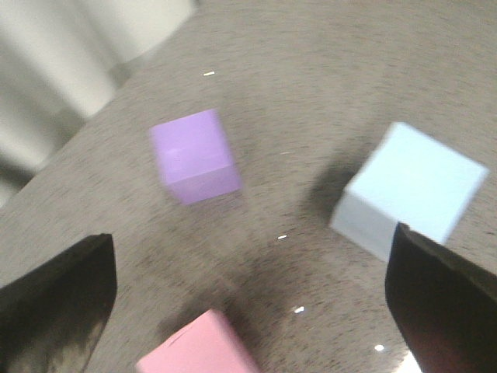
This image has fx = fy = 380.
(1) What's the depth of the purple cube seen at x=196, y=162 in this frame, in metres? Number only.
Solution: 0.319
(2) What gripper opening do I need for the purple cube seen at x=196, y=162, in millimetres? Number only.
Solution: 62
